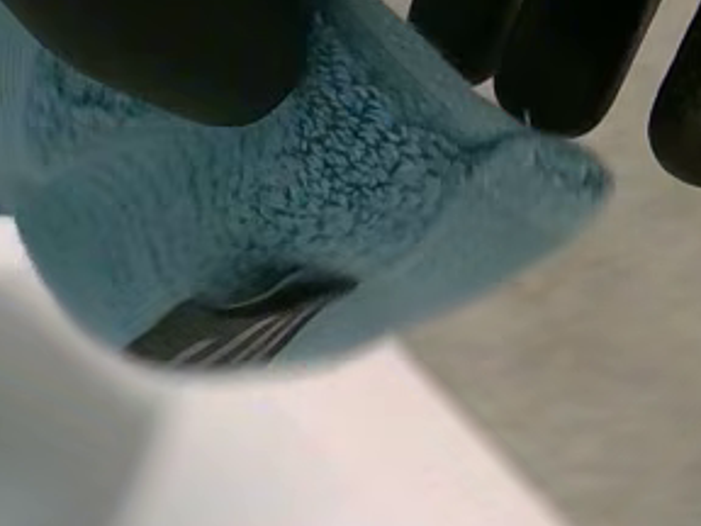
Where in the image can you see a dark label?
(230,325)

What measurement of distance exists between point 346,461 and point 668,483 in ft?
0.89

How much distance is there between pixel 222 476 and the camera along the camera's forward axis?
1.935ft

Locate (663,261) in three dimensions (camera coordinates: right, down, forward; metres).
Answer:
(0.236, -0.001, 0.713)

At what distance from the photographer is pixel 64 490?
0.52 metres

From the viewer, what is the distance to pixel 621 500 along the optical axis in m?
0.78

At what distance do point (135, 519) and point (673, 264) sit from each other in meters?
0.42

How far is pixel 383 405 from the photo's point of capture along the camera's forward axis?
73.8 cm

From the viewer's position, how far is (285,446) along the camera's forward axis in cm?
64.1

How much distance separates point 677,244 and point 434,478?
25.0 cm

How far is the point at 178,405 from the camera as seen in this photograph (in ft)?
1.96

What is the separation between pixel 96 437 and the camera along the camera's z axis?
547 millimetres

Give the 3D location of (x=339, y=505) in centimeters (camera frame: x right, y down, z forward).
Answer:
(-0.6, 15.5, 64.1)

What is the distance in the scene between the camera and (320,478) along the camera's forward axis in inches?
25.30

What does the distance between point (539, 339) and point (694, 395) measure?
0.412 feet
